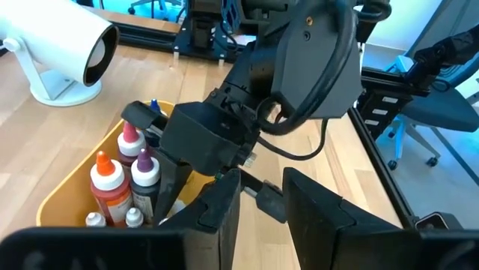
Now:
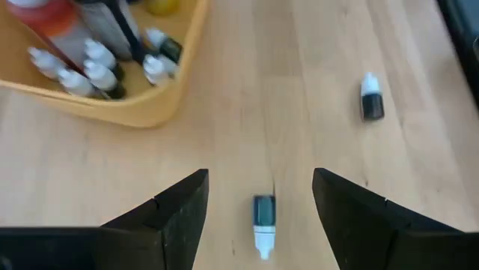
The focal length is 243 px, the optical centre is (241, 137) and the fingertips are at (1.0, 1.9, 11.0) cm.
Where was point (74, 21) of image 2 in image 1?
[128, 198]
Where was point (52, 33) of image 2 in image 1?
[111, 204]
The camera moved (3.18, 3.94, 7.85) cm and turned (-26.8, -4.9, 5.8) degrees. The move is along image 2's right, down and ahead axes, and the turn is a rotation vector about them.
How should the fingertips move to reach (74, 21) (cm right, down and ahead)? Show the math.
Same point in image 1: (128, 198)
Lens distortion: small
With the camera's turn undone = (128, 198) rotated by (26.8, 4.9, -5.8) degrees = (155, 92)
Disparity in x = 155 − 74 = 81 px
Pixels from centre = 155 − 241 = -86 px
Depth = (focal length × move right − pixels from centre × move ahead) / disparity = (243 × 3.18 − (-86) × 7.85) / 81 = (772.74 − (-675.1)) / 81 = 1447.84 / 81 = 17.9 cm
Right of the camera ≈ -12.5 cm
Down from the camera ≈ -8.6 cm
Offset = (right, down, depth) − fingertips = (-12.5, -8.6, 17.9) − (1.0, 1.9, 11.0) = (-13.5, -10.5, 6.9) cm
Would closing now pinch that exact spot? no
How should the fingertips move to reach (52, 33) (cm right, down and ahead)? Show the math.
Same point in image 1: (111, 204)
Lens distortion: small
With the camera's turn undone = (111, 204) rotated by (26.8, 4.9, -5.8) degrees = (141, 99)
Disparity in x = 141 − 52 = 89 px
Pixels from centre = 141 − 241 = -100 px
Depth = (focal length × move right − pixels from centre × move ahead) / disparity = (243 × 3.18 − (-100) × 7.85) / 89 = (772.74 − (-785)) / 89 = 1557.74 / 89 = 17.5 cm
Right of the camera ≈ -13.8 cm
Down from the camera ≈ -7.6 cm
Offset = (right, down, depth) − fingertips = (-13.8, -7.6, 17.5) − (1.0, 1.9, 11.0) = (-14.8, -9.5, 6.5) cm
Would closing now pinch that exact spot? no
